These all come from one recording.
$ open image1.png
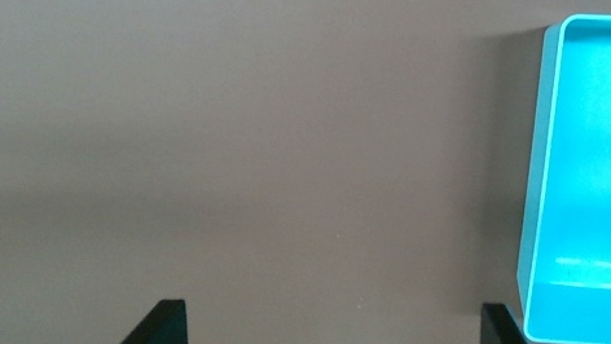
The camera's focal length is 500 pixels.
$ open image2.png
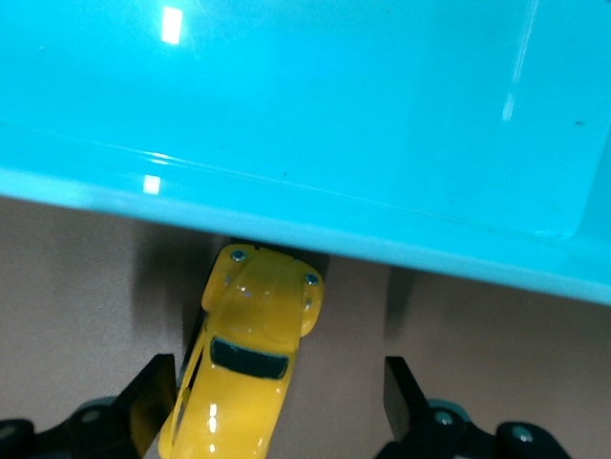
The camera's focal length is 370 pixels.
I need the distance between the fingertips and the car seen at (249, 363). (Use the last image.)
~1.1in
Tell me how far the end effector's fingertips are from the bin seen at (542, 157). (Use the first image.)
~14.3in
